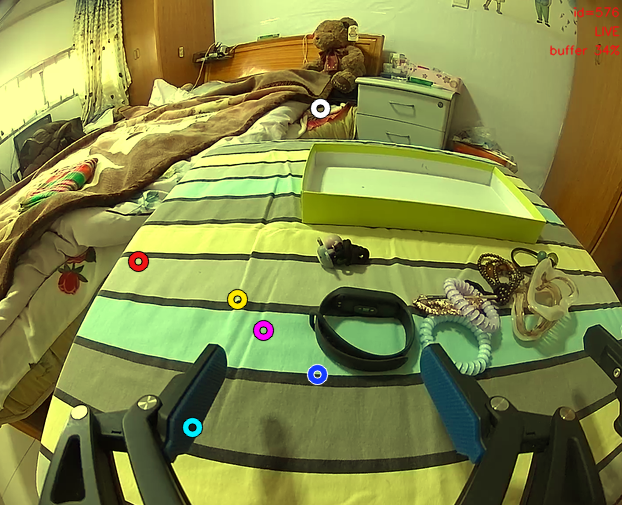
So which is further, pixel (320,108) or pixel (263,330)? Of pixel (320,108) and pixel (263,330), the more distant from the viewpoint is pixel (320,108).
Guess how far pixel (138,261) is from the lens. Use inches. Along the camera's viewing axis, pixel (138,261) is 8.8 inches out.
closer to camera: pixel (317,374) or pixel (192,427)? For pixel (317,374) versus pixel (192,427), closer to the camera is pixel (192,427).
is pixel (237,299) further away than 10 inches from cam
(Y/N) N
